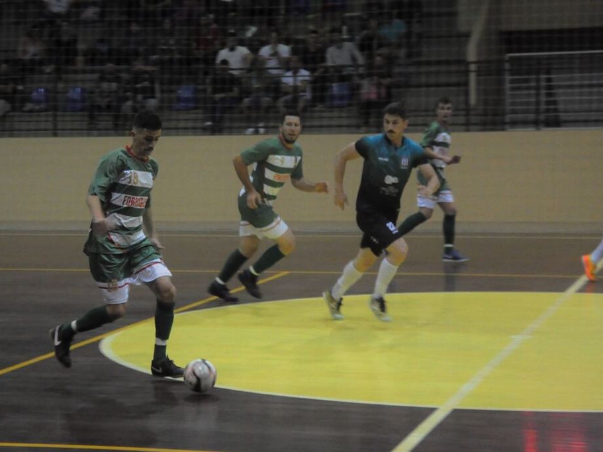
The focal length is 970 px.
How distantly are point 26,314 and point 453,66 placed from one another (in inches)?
479

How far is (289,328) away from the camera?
29.3ft

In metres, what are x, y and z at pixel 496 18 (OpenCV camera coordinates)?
(4.13, -4.41, 20.69)

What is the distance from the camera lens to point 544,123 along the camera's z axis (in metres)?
18.8

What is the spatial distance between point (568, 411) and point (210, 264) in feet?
28.6

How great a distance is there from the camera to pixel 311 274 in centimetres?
1273

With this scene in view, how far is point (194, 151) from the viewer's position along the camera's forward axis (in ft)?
65.7

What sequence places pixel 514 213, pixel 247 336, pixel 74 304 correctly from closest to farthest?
1. pixel 247 336
2. pixel 74 304
3. pixel 514 213

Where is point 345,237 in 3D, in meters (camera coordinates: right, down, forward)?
(0.80, 0.20, 17.64)

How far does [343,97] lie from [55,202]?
21.5 feet

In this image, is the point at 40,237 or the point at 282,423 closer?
the point at 282,423

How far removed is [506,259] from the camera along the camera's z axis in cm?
1408

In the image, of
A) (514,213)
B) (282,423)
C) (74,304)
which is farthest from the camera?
(514,213)

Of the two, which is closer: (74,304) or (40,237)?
(74,304)

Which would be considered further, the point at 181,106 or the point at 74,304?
the point at 181,106

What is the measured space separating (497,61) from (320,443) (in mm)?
14834

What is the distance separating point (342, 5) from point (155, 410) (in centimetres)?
1585

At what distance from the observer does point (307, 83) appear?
65.2 feet

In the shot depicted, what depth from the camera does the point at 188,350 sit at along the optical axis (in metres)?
8.03

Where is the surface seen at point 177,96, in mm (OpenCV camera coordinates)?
(-2589, -2700, 20397)

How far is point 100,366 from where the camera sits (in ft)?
24.6

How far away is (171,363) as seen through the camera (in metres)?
6.90

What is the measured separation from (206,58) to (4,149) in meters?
4.79
